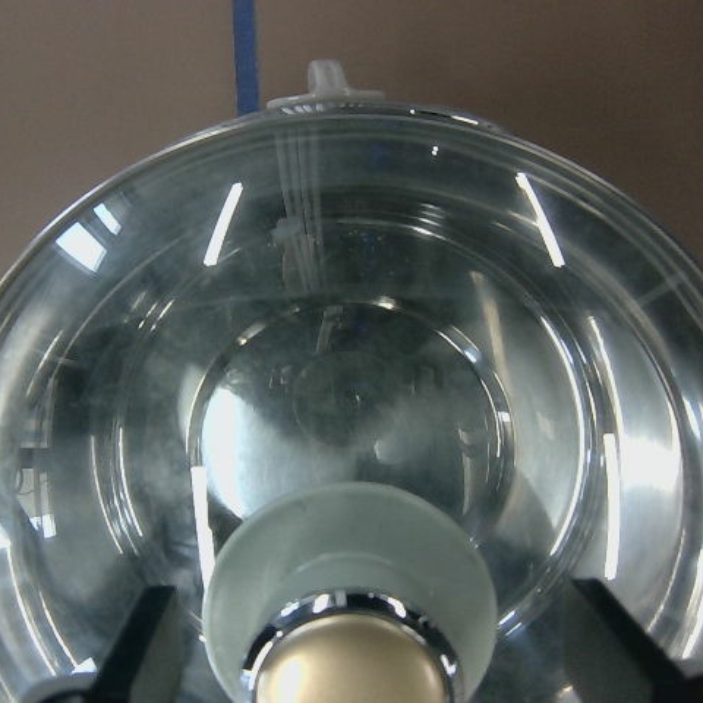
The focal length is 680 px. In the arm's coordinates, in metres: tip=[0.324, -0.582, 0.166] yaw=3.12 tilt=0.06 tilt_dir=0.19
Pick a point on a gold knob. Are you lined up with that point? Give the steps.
Gold knob: pixel (346, 658)
Spot straight below the gripper: (366, 601)
Offset right in the image ≈ -0.004 m
Offset up in the image ≈ 0.004 m
Image right, in the arm's axes = (cos(yaw), sin(yaw)) = (cos(3.12), sin(3.12)) = (-1.000, 0.022)
Image up, in the arm's axes = (-sin(yaw), cos(yaw)) = (-0.022, -1.000)
Move = offset right × image right + offset up × image up = -0.004 × (-1.000, 0.022) + 0.004 × (-0.022, -1.000) = (0.004, -0.004) m
Goal = tip + move = (0.324, -0.582) + (0.004, -0.004) = (0.328, -0.586) m
Length of the move = √(0.004² + (-0.004)²) = 0.006 m
Lined up (within 0.02 m)? 0.006 < 0.02, so yes
